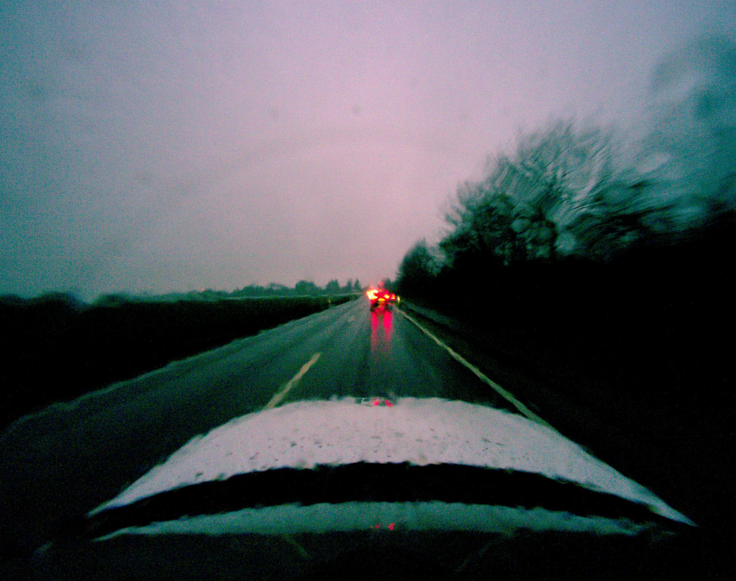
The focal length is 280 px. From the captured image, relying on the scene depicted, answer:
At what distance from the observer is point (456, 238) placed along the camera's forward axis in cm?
1863

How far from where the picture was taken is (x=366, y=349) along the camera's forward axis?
24.4 feet

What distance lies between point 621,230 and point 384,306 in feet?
53.2

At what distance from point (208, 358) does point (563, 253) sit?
16026 millimetres

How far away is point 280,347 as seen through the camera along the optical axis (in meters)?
8.25

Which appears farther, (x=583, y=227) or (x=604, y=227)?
(x=604, y=227)

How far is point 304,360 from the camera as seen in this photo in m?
6.28

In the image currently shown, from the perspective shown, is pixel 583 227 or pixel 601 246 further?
pixel 601 246

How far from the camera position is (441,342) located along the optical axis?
327 inches

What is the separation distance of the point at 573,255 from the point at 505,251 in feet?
15.3

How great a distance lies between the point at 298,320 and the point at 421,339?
10.5 metres

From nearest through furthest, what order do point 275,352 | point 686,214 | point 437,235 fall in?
point 275,352 < point 686,214 < point 437,235

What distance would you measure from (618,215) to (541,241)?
357cm

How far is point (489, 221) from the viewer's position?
16.4 m

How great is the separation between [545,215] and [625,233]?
3.66m

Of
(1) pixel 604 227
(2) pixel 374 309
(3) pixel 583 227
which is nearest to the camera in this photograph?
(3) pixel 583 227

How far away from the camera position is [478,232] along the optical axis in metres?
18.9

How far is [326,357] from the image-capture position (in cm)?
677

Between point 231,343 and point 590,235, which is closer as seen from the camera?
point 231,343

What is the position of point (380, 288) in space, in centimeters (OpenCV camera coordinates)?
(112, -16, 2450)

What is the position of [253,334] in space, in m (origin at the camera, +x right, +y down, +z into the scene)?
(-4.64, 1.77, 11.58)

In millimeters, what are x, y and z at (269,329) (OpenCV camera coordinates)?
(-4445, 1765, 12902)

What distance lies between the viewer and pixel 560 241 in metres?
15.9
